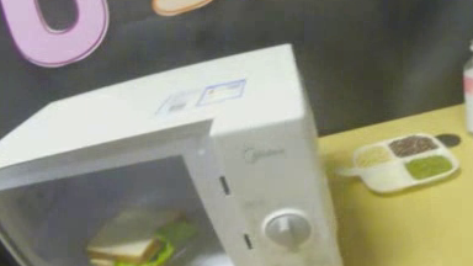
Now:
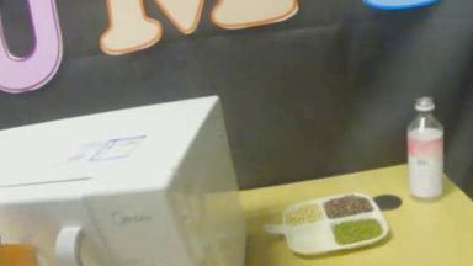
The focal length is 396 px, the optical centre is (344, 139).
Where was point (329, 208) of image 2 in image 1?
[396, 149]
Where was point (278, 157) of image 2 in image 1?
[342, 104]
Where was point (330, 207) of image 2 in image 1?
[397, 148]
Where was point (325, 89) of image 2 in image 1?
[380, 38]
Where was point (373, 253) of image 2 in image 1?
[448, 186]
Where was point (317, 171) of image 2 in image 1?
[380, 116]
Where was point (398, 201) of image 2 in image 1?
[458, 139]
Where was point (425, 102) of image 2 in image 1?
out of view
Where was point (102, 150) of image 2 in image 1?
[200, 97]
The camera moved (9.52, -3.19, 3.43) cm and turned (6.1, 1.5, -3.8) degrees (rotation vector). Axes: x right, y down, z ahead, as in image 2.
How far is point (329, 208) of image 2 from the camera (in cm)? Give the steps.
Match in image 1: (396, 149)
Lens distortion: too large to triangulate
Depth: about 63.6 cm
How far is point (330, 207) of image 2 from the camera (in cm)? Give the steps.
Match in image 1: (397, 148)
Lens distortion: too large to triangulate
Depth: about 64.0 cm
